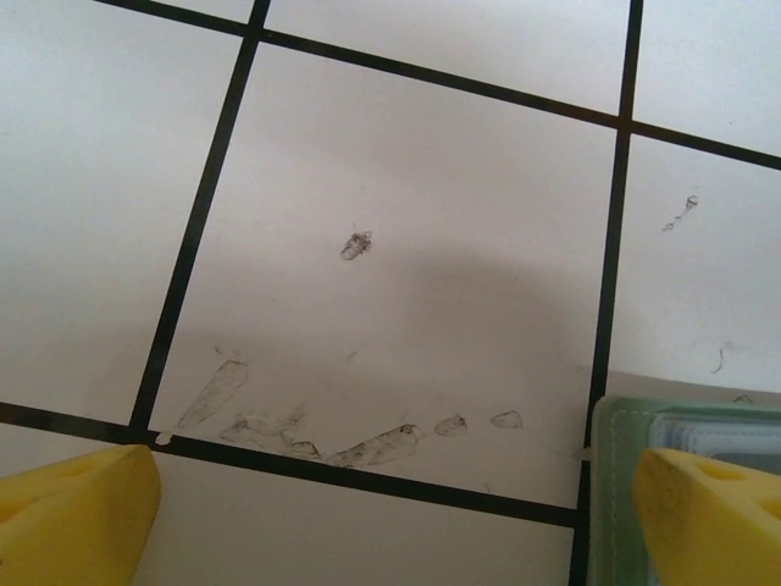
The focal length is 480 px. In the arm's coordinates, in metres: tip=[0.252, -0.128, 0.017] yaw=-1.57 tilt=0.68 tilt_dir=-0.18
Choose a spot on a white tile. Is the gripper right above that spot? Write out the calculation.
White tile: at (112, 104)
Spot straight below the gripper: (387, 463)
Error right in the image: about -0.066 m
Error up in the image: about 0.081 m
Image right, in the arm's axes = (cos(yaw), sin(yaw)) = (cos(-1.57), sin(-1.57)) = (0.001, -1.000)
Image up, in the arm's axes = (-sin(yaw), cos(yaw)) = (1.000, 0.001)
Move = error right * image right + error up * image up = -0.066 * (0.001, -1.000) + 0.081 * (1.000, 0.001) = (0.081, 0.066) m
Target = tip + move = (0.252, -0.128) + (0.081, 0.066) = (0.333, -0.062) m
Length of the move = sqrt(0.081^2 + 0.066^2) = 0.104 m
Lined up (within 0.02 m)? 0.104 >= 0.02, so no
